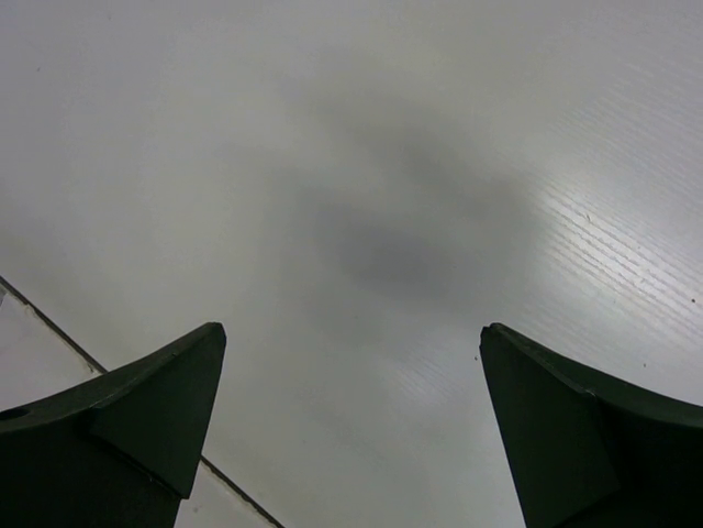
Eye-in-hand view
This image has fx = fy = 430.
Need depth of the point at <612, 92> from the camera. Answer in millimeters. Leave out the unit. 248
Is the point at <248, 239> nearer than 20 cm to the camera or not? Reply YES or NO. NO
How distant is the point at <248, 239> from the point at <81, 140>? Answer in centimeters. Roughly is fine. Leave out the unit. 19
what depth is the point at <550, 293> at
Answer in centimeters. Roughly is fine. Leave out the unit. 27
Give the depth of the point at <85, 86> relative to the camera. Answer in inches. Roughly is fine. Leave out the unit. 15
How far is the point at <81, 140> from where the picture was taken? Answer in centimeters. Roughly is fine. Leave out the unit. 38
